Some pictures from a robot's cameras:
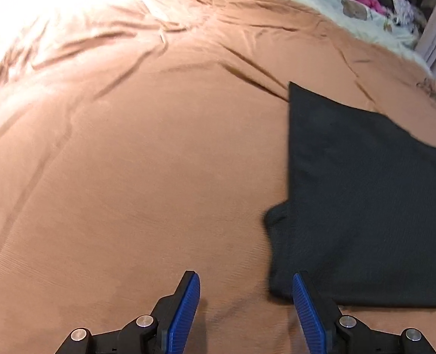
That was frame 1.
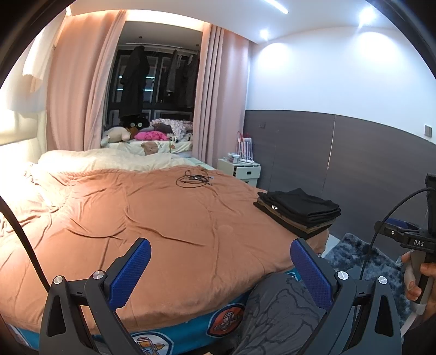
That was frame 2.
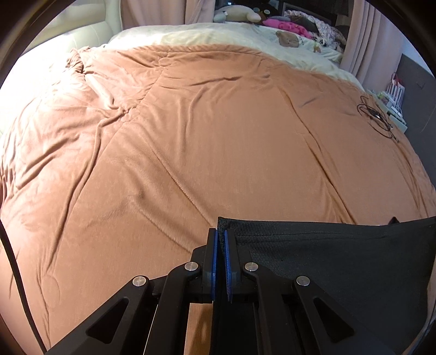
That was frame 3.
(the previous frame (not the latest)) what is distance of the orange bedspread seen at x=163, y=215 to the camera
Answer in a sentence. The orange bedspread seen at x=163, y=215 sits about 67.5 cm away.
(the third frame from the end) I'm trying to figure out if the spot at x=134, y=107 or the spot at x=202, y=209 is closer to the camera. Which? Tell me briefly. The spot at x=202, y=209, I think.
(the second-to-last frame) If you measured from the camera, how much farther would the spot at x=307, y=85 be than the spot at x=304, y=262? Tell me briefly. 119.7 cm behind.
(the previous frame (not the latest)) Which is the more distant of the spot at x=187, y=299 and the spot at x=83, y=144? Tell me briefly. Farther: the spot at x=83, y=144
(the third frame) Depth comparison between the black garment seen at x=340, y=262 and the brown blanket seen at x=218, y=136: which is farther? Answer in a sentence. I think the brown blanket.
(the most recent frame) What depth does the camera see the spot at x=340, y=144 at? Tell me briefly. 29.0 cm from the camera.
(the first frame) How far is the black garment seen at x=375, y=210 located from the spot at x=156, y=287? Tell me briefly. Somewhere around 20.3 cm.
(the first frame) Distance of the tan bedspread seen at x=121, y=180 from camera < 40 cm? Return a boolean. true
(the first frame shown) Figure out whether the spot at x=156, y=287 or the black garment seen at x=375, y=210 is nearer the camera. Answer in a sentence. The closer one is the spot at x=156, y=287.
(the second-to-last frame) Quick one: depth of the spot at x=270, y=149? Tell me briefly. Estimated at 184.4 cm.
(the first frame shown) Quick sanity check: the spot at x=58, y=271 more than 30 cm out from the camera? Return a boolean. false
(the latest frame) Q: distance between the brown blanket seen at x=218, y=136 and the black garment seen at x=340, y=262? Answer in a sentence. They're about 25.7 cm apart.
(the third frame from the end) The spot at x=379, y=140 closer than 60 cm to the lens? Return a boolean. true
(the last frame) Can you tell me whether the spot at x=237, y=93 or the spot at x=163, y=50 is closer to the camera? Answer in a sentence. The spot at x=237, y=93 is in front.
